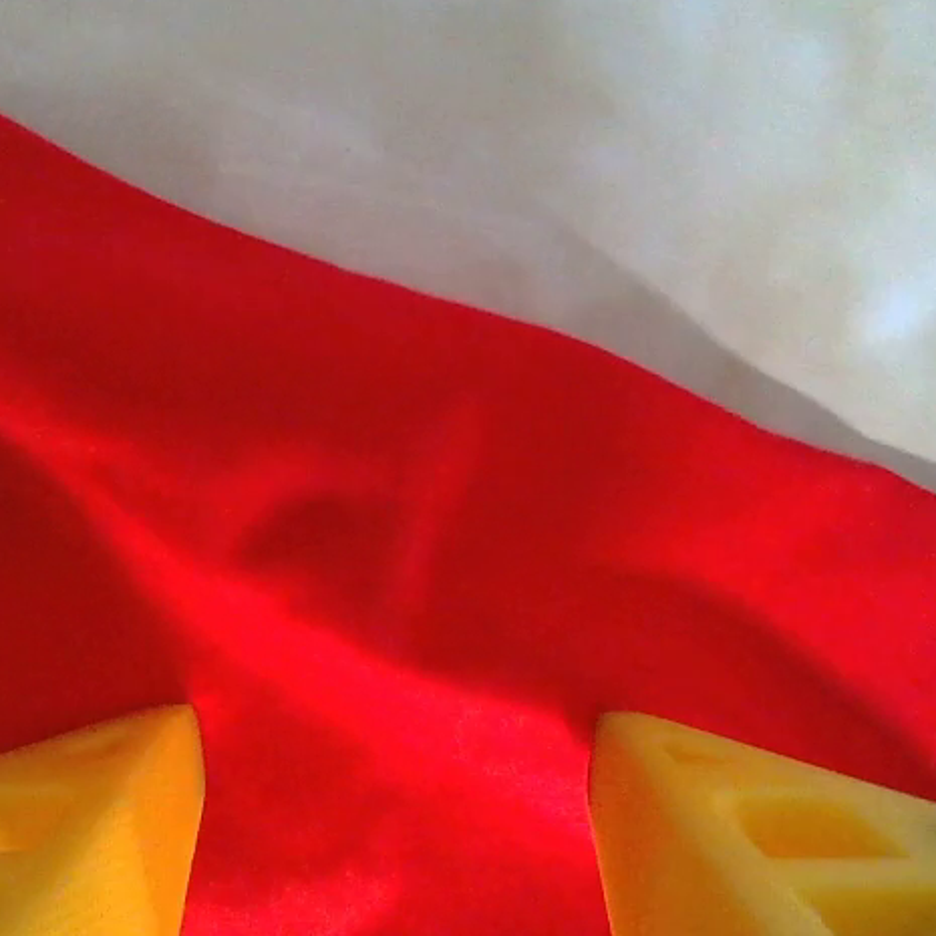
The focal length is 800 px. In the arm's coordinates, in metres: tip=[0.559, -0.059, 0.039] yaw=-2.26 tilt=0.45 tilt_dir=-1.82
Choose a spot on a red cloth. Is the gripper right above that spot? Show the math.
Red cloth: at (365, 516)
Going straight down, the gripper lands at: (361, 700)
Offset right in the picture: about 0.001 m
Offset up in the picture: about 0.024 m
Picture right, in the arm's axes = (cos(yaw), sin(yaw)) = (cos(-2.26), sin(-2.26)) = (-0.636, -0.772)
Picture up, in the arm's axes = (-sin(yaw), cos(yaw)) = (0.772, -0.636)
Move = offset right * picture right + offset up * picture up = 0.001 * (-0.636, -0.772) + 0.024 * (0.772, -0.636) = (0.018, -0.016) m
Target = tip + move = (0.559, -0.059) + (0.018, -0.016) = (0.577, -0.075) m
Distance to move = sqrt(0.018^2 + (-0.016)^2) = 0.024 m
Lined up (within 0.02 m)? 0.024 >= 0.02, so no
